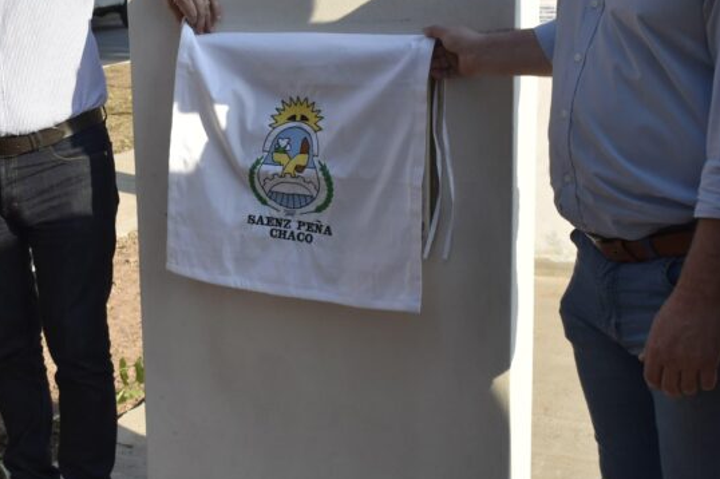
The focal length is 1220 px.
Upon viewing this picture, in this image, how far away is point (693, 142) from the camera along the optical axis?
215 centimetres

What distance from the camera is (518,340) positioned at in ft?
9.19

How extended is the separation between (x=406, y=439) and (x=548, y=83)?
11.7ft

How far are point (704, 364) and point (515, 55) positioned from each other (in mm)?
761

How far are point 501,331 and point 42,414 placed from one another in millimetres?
1356

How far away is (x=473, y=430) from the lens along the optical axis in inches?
111

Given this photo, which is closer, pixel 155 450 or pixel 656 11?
pixel 656 11

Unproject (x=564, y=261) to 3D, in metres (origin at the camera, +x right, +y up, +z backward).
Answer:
(0.96, -0.10, -6.05)

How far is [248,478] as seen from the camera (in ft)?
10.2

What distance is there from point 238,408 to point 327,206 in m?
0.59

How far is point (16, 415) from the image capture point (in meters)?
3.32

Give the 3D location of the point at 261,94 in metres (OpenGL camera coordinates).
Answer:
(-0.23, 0.34, -2.84)

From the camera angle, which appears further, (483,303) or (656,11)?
(483,303)

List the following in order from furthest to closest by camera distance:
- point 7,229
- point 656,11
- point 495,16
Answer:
point 7,229
point 495,16
point 656,11

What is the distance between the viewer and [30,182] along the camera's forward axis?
3.04m

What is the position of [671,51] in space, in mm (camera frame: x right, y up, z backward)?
(524, 322, -2138)

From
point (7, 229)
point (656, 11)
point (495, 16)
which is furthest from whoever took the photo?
point (7, 229)

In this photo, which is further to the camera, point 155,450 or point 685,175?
point 155,450

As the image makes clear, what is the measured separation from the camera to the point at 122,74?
48.7 feet

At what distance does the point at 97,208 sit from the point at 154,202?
0.19 metres

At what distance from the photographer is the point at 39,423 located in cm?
334

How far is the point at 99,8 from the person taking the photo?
25.0m

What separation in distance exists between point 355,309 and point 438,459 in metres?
0.38
